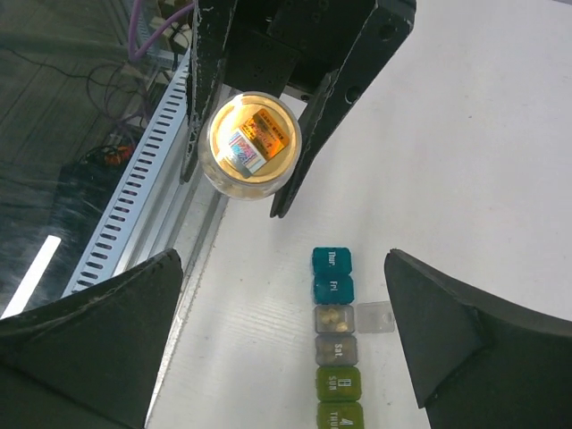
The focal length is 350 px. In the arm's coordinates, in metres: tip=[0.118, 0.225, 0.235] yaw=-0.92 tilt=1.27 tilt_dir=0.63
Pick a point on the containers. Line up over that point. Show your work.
Containers: at (335, 344)
Spot straight below the gripper: (268, 315)
Gap right in the picture ≈ 0.063 m
Gap up in the picture ≈ -0.028 m
Picture right, in the arm's axes = (cos(yaw), sin(yaw)) = (cos(-0.92), sin(-0.92)) = (0.606, -0.796)
Picture up, in the arm's axes = (-sin(yaw), cos(yaw)) = (0.796, 0.606)
Move = gap right × picture right + gap up × picture up = 0.063 × (0.606, -0.796) + (-0.028) × (0.796, 0.606) = (0.016, -0.067) m
New position = tip + move = (0.118, 0.225) + (0.016, -0.067) = (0.134, 0.158) m
Length of the move = √(0.016² + (-0.067)²) = 0.069 m
Lined up to begin with (within 0.02 m)? 0.069 ≥ 0.02, so no
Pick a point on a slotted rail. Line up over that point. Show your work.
Slotted rail: at (126, 223)
Spot straight below the gripper: (268, 315)
Gap right in the picture ≈ -0.158 m
Gap up in the picture ≈ 0.095 m
Picture right, in the arm's axes = (cos(yaw), sin(yaw)) = (cos(-0.92), sin(-0.92)) = (0.606, -0.796)
Picture up, in the arm's axes = (-sin(yaw), cos(yaw)) = (0.796, 0.606)
Move = gap right × picture right + gap up × picture up = -0.158 × (0.606, -0.796) + 0.095 × (0.796, 0.606) = (-0.020, 0.183) m
New position = tip + move = (0.118, 0.225) + (-0.020, 0.183) = (0.098, 0.408) m
Length of the move = √((-0.020)² + 0.183²) = 0.184 m
Lined up to begin with (within 0.02 m)? 0.184 ≥ 0.02, so no
